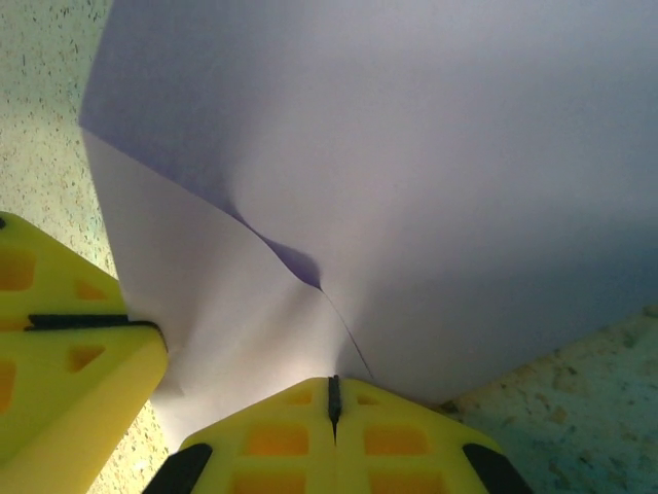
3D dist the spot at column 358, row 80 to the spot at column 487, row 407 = 7.0 cm
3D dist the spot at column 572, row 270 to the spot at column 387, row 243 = 3.5 cm
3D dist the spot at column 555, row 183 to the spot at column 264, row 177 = 6.7 cm
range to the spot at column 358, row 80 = 8.6 cm
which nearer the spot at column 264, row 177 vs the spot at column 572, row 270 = The spot at column 572, row 270
